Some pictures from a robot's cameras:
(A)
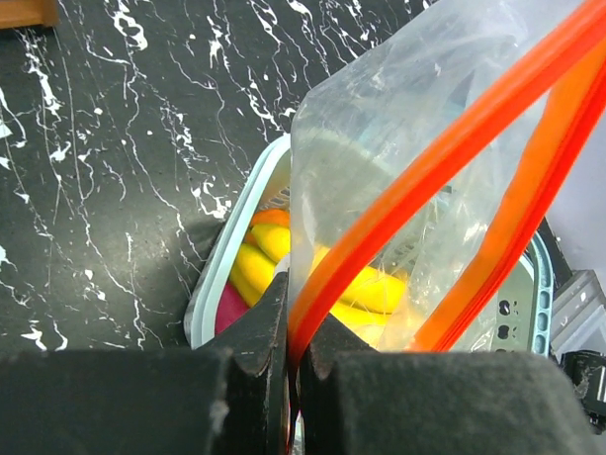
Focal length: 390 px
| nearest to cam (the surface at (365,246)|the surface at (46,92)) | the surface at (365,246) |
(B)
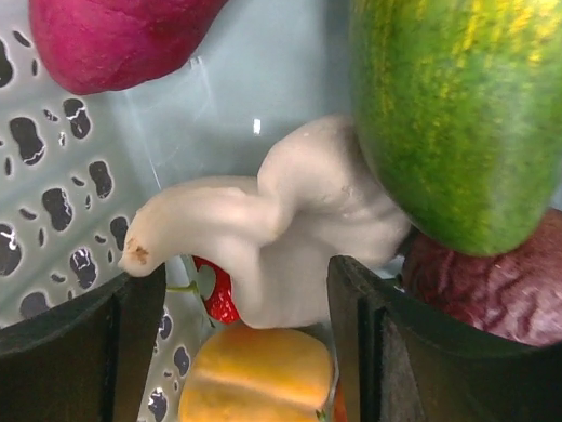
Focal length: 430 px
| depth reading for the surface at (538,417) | 46 millimeters |
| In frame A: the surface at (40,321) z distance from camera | 310 millimeters |
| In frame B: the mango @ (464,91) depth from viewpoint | 81 millimeters |
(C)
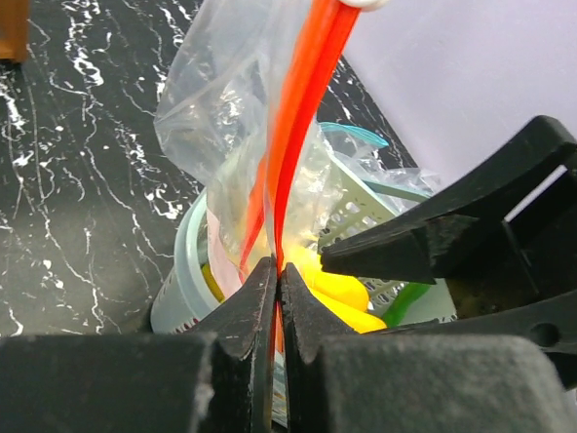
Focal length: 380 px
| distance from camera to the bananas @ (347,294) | 345 millimeters |
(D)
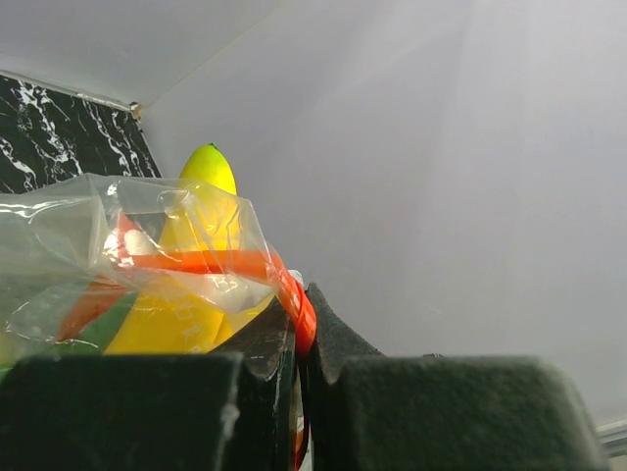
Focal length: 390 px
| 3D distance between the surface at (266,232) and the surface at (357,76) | 380 millimeters |
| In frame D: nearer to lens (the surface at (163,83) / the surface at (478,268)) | the surface at (478,268) |
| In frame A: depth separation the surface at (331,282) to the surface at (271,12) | 391 millimeters |
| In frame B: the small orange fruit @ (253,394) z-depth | 153 millimeters |
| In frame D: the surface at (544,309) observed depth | 691 millimeters |
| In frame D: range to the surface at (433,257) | 750 millimeters |
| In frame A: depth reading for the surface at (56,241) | 327 millimeters |
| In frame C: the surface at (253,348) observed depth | 67 millimeters |
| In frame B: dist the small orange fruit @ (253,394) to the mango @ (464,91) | 123 millimeters |
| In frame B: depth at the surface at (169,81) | 149 millimeters |
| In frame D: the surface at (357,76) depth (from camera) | 781 millimeters |
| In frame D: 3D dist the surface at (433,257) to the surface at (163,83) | 717 millimeters |
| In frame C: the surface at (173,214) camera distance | 428 millimeters |
